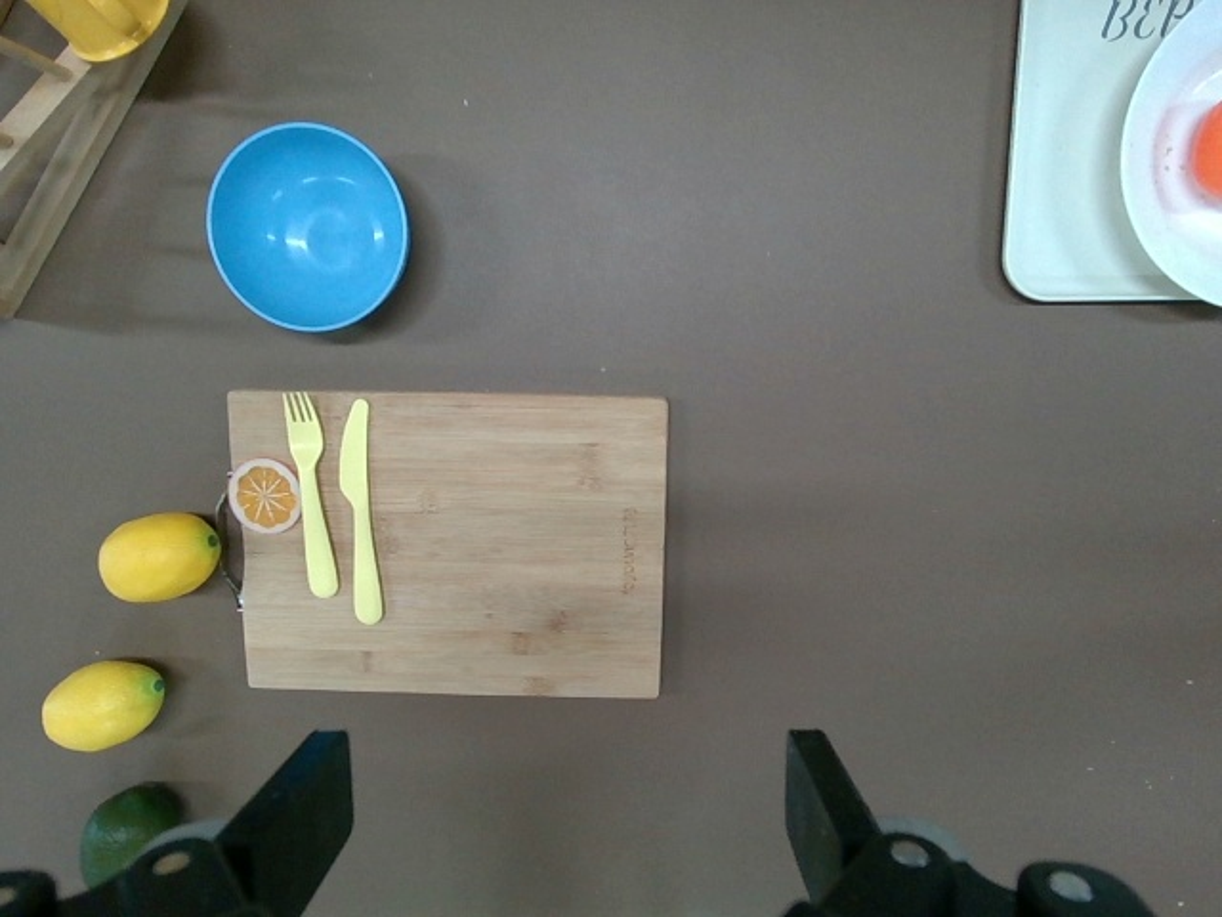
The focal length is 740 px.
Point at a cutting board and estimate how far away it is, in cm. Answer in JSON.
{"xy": [520, 505], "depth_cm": 56.0}
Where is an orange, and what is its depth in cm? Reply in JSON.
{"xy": [264, 491], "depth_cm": 55.4}
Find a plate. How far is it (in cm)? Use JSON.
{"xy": [1173, 214], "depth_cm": 53.3}
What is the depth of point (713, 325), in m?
0.551
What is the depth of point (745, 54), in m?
0.520
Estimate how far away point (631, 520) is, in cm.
56.2
